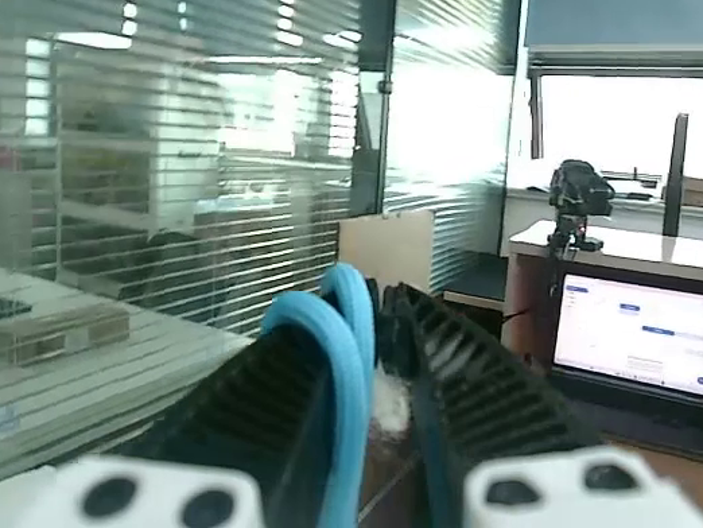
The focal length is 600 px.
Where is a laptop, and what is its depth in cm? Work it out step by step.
Position in the image: (636, 352)
Endpoints: (630, 441), (654, 288)
Apparent size = sqrt((654 - 630)^2 + (441 - 288)^2) = 155 px
Actual size ≈ 32.2 cm
Depth = focal length * actual size / apparent size = 600 * 32.2 / 155 = 124.6 cm
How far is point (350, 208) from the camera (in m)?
1.251
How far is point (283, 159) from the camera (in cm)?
105.2
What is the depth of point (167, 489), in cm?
7.1
